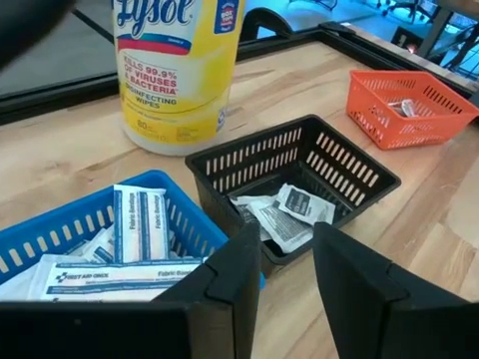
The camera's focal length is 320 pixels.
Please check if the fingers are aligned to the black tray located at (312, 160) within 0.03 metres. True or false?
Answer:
False
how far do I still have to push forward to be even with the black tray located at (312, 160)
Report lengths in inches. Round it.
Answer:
About 10 inches, forward only.
